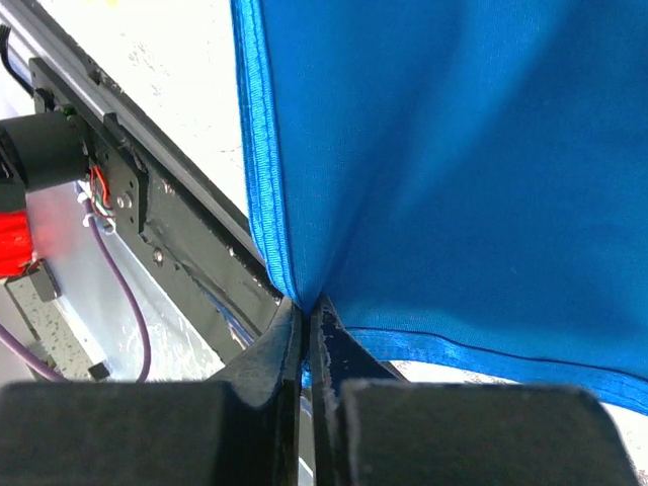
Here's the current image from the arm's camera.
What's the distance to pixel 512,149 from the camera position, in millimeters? Its depth is about 153 mm.
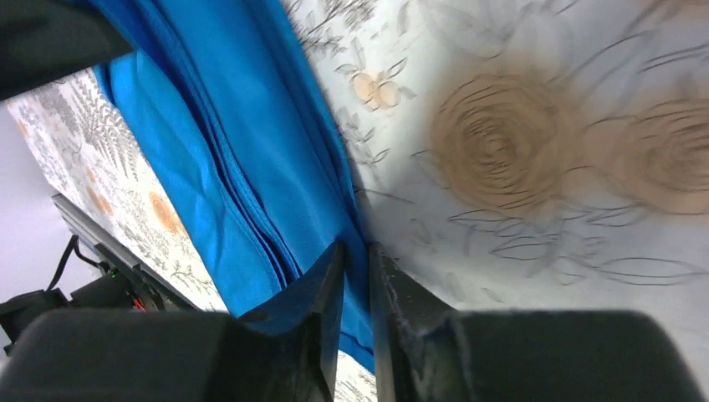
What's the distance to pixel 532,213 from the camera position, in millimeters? Its depth is about 103 mm.
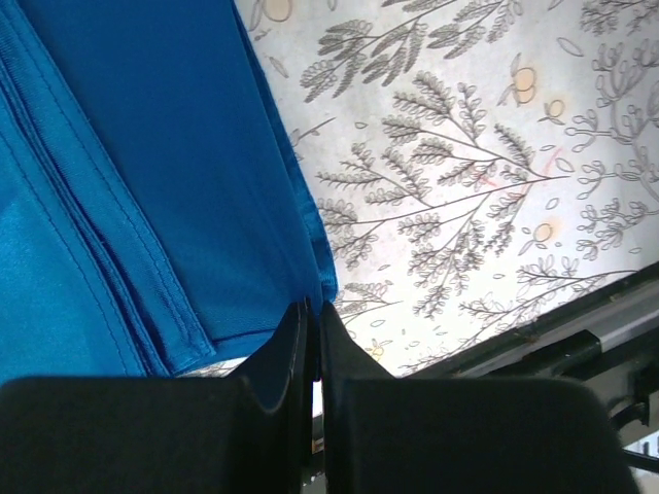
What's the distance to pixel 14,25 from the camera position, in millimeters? Its depth is about 128 mm.
